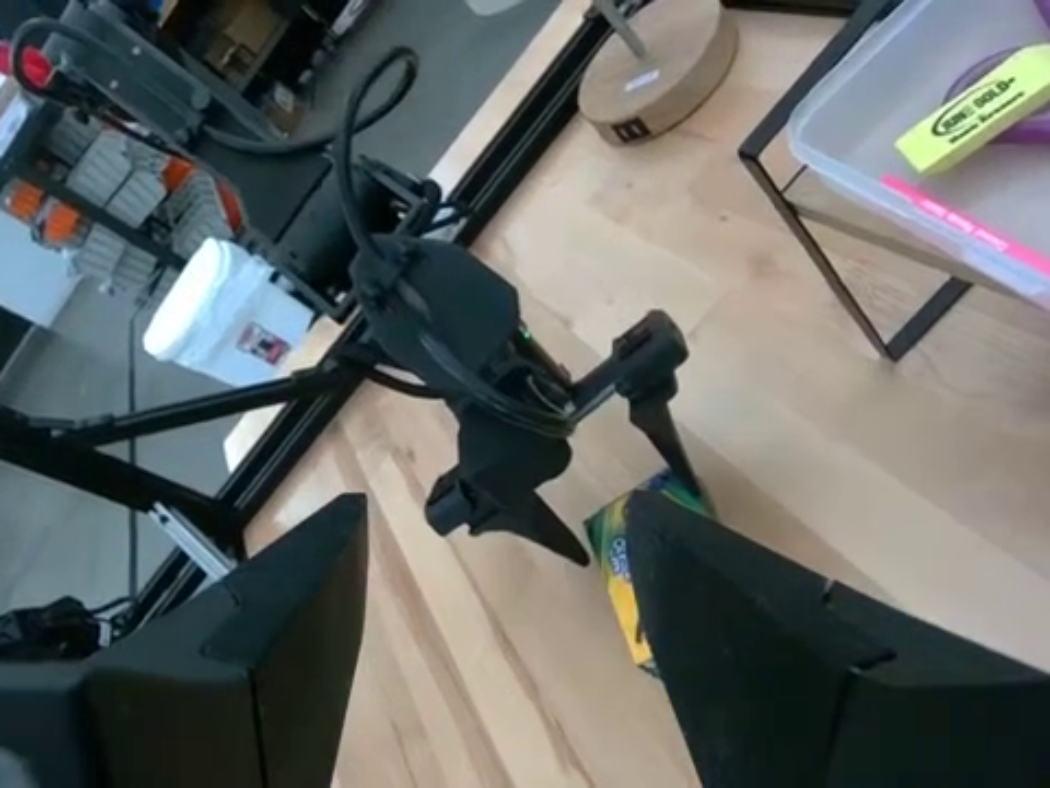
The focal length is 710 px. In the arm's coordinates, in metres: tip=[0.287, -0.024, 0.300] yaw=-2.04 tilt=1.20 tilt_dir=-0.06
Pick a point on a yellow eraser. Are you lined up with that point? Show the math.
Yellow eraser: pixel (1040, 73)
Where the gripper would land if lowered vertically: (1016, 784)
Offset right in the picture ≈ 0.120 m
Offset up in the picture ≈ 0.171 m
Picture right, in the arm's axes = (cos(yaw), sin(yaw)) = (cos(-2.04), sin(-2.04)) = (-0.452, -0.892)
Picture up, in the arm's axes = (-sin(yaw), cos(yaw)) = (0.892, -0.452)
Move = offset right × picture right + offset up × picture up = 0.120 × (-0.452, -0.892) + 0.171 × (0.892, -0.452) = (0.098, -0.184) m
Target = tip + move = (0.287, -0.024) + (0.098, -0.184) = (0.385, -0.208) m
Length of the move = √(0.098² + (-0.184)²) = 0.208 m
Lined up (within 0.02 m)? 0.208 ≥ 0.02, so no
